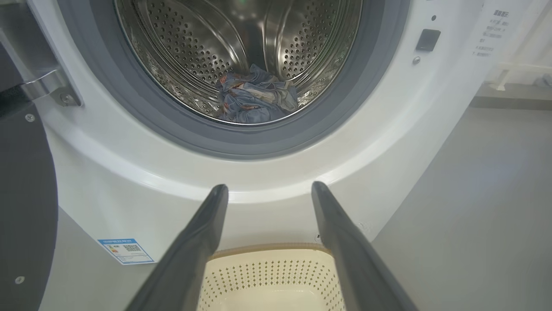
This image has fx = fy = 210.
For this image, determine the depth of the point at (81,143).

approx. 229 millimetres

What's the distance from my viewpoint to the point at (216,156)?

approx. 285 millimetres

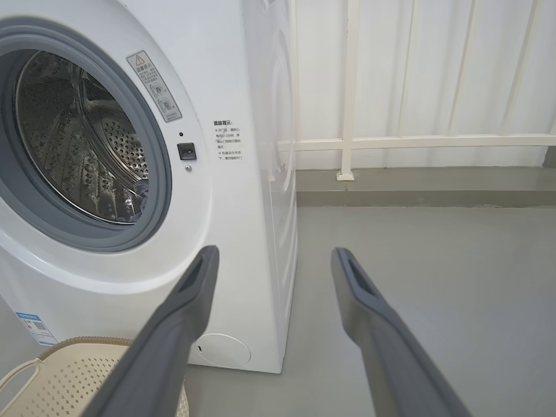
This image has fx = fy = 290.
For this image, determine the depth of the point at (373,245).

approx. 861 millimetres

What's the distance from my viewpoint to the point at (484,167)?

approx. 1135 millimetres

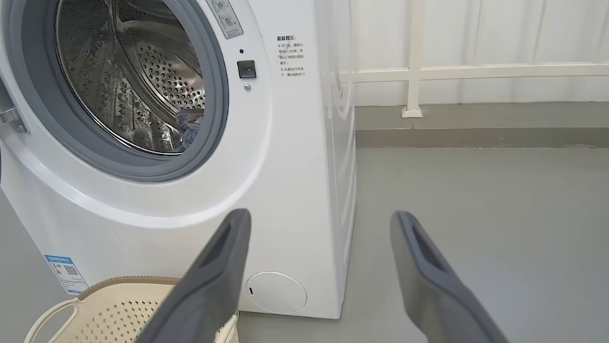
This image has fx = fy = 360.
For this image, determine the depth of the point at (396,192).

approx. 924 millimetres

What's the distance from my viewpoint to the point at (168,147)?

approx. 702 millimetres

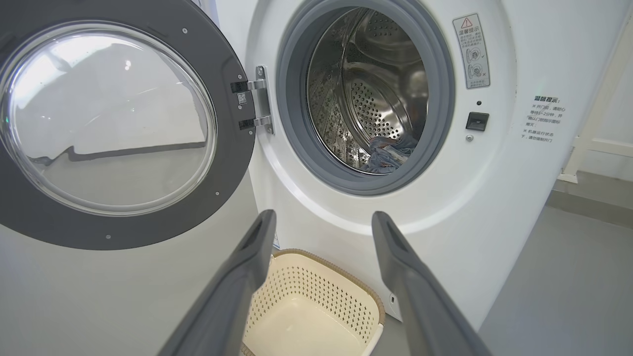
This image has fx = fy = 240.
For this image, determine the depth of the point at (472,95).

approx. 278 millimetres

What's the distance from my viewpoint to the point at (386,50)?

approx. 595 millimetres

